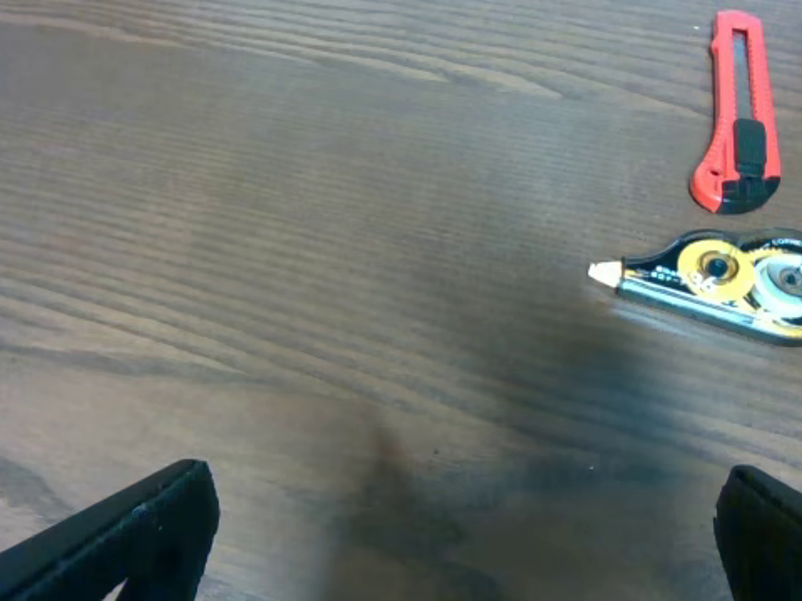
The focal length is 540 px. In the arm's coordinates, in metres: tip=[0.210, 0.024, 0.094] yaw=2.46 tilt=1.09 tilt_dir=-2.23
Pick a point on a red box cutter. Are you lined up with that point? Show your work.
Red box cutter: at (736, 176)
Spot straight below the gripper: (473, 589)
Offset right in the image: about 0.121 m
Offset up in the image: about 0.165 m
Image right, in the arm's axes = (cos(yaw), sin(yaw)) = (cos(2.46), sin(2.46)) = (-0.777, 0.630)
Image up, in the arm's axes = (-sin(yaw), cos(yaw)) = (-0.630, -0.777)
Move = offset right * image right + offset up * image up = 0.121 * (-0.777, 0.630) + 0.165 * (-0.630, -0.777) = (-0.198, -0.052) m
New position = tip + move = (0.210, 0.024) + (-0.198, -0.052) = (0.012, -0.028) m
Length of the move = sqrt((-0.198)^2 + (-0.052)^2) = 0.205 m
Lined up (within 0.02 m)? 0.205 >= 0.02, so no
